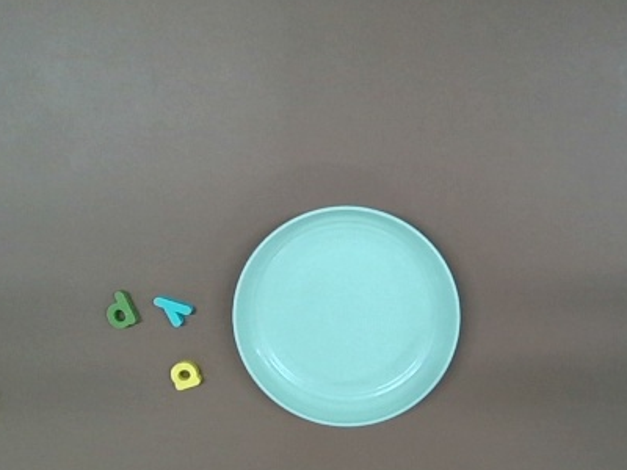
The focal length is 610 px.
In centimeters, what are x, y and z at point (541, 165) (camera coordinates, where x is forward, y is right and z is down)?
(51.7, 19.8, -6.0)

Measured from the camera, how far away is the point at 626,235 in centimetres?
51.5

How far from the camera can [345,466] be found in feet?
1.864

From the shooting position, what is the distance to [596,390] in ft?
1.752

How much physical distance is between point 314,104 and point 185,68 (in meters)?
0.114

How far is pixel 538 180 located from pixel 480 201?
0.053 metres

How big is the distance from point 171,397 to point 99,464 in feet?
0.343

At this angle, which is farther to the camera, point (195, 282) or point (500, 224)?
point (195, 282)

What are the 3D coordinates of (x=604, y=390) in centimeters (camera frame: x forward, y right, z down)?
(53.3, 27.0, 14.4)

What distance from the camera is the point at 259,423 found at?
572 millimetres

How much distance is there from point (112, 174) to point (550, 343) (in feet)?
1.389

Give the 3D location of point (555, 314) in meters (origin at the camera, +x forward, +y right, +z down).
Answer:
(0.530, 0.219, 0.072)

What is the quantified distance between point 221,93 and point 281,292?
18.0 cm

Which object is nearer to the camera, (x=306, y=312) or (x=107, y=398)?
(x=306, y=312)

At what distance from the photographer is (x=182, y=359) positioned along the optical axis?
0.572 m

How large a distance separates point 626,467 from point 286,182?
418mm

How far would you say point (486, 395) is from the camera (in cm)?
54.5

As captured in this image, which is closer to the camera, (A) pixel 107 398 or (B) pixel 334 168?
(B) pixel 334 168

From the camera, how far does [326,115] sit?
1.745ft

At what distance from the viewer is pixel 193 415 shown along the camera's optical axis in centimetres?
57.8

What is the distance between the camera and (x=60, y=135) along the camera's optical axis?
21.98 inches
